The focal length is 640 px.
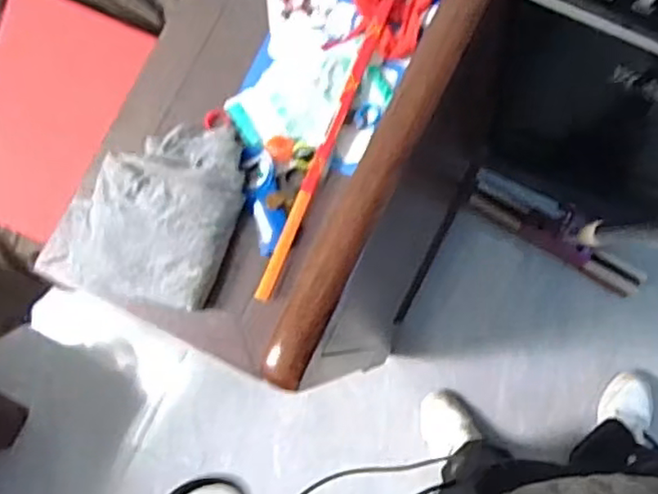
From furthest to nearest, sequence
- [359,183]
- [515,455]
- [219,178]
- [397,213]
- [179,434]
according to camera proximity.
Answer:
1. [179,434]
2. [515,455]
3. [397,213]
4. [219,178]
5. [359,183]

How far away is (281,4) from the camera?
2.163 feet

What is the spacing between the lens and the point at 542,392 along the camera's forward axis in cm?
121.3

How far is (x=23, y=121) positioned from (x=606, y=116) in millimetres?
905

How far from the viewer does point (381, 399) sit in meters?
1.28

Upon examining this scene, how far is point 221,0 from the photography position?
0.68 meters

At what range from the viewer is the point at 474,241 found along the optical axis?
3.991 ft

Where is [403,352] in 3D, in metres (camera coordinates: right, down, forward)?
(0.154, 0.214, 1.261)

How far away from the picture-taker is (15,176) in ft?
3.07

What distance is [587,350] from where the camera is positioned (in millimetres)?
1186

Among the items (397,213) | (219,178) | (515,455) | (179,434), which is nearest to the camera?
(219,178)

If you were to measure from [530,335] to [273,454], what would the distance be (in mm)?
573

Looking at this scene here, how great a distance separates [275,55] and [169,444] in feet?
3.23

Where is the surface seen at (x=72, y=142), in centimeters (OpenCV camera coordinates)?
(-33.7, -13.9, 93.1)

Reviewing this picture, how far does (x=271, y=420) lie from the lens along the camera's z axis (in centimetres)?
133.0

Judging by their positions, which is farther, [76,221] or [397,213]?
[397,213]

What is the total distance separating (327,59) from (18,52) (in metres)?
0.44

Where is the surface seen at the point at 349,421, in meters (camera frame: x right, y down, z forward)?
(0.047, 0.355, 1.286)

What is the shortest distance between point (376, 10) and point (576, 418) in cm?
91.8

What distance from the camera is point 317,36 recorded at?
644 mm

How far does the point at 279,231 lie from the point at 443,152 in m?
0.49

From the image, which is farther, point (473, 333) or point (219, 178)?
point (473, 333)
